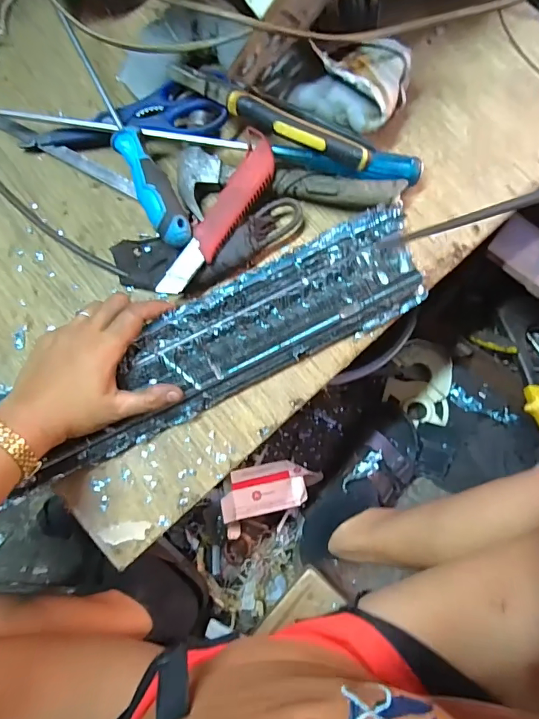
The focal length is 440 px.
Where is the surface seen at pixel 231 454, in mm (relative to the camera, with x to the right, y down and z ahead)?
(-34, 84, 396)

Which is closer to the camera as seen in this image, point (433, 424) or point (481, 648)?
point (481, 648)

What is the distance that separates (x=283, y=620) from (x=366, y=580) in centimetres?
21.8

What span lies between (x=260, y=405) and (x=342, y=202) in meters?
0.197

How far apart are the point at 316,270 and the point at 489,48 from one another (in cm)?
28.1

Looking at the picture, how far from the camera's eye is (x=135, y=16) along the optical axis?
1.435 ft

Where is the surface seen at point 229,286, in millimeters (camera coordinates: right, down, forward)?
(-35, -65, 389)

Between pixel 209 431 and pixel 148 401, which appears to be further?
pixel 209 431

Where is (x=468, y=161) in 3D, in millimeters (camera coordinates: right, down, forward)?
(187, -187, 404)

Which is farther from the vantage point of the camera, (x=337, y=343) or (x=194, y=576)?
(x=194, y=576)

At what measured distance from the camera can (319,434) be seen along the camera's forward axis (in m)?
0.718

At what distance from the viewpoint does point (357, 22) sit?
1.262ft

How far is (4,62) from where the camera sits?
0.444 metres

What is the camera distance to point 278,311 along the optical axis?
37.9 cm

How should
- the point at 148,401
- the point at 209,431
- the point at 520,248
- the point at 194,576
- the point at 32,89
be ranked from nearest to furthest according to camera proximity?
1. the point at 148,401
2. the point at 209,431
3. the point at 32,89
4. the point at 520,248
5. the point at 194,576

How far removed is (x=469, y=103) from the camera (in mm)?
408

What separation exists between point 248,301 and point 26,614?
41.0cm

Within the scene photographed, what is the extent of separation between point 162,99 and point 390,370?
46.8 cm

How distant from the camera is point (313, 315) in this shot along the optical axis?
378 millimetres

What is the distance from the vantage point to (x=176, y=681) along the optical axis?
0.337 m

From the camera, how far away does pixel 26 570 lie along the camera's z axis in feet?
2.381

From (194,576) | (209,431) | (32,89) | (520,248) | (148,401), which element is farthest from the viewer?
(194,576)

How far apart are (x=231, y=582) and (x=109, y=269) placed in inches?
20.37
